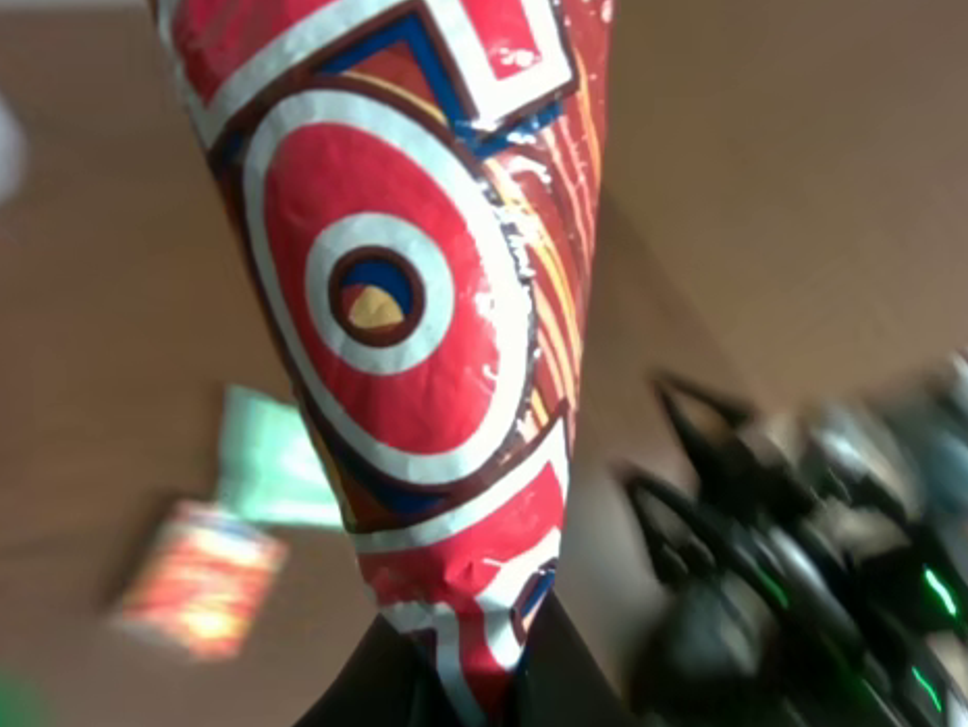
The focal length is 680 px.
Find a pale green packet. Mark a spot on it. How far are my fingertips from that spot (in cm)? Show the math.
Where the fingertips would meet: at (453, 594), depth ≈ 9.5 cm
Pale green packet: at (277, 493), depth ≈ 44.3 cm
Ahead = object depth - fingertip depth = 44.3 - 9.5 = 34.8 cm
Right of the fingertips ≈ -11.9 cm
Down from the fingertips ≈ 5.7 cm
Total distance = √(ahead² + right² + down²) = √(34.8² + (-11.9)² + 5.7²) = 37.2 cm
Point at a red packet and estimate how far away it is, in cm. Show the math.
Position in the image: (194, 597)
Edges: (151, 556), (256, 612)
Size in the image = √((256 - 151)² + (612 - 556)²) = 119 px
Actual size ≈ 7.0 cm
Distance = focal length · actual size / size in the image = 680 · 7.0 / 119 = 40.0 cm
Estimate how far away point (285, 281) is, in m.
0.060
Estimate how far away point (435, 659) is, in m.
0.065
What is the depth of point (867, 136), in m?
0.790
